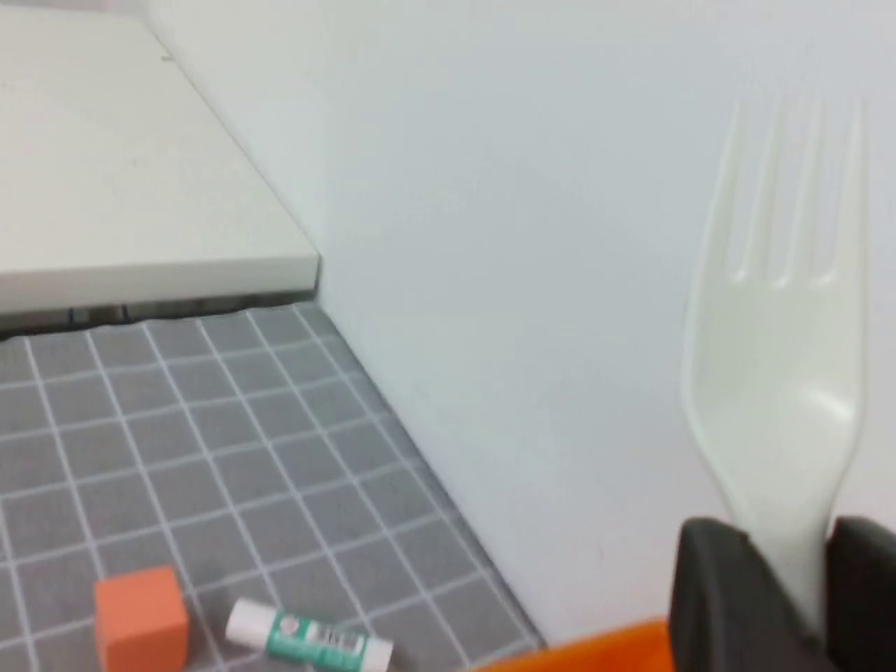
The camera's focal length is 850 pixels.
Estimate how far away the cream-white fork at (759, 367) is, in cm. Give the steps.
Real size ≈ 2.8 cm
Edge pixels: (684, 365), (865, 370)
Apparent size = √((865 − 684)² + (370 − 365)²) = 181 px
Depth = focal length × real size / apparent size = 850 × 2.8 / 181 = 13.1 cm
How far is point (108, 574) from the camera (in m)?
0.462
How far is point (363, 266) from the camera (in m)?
0.665
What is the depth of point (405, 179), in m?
0.592
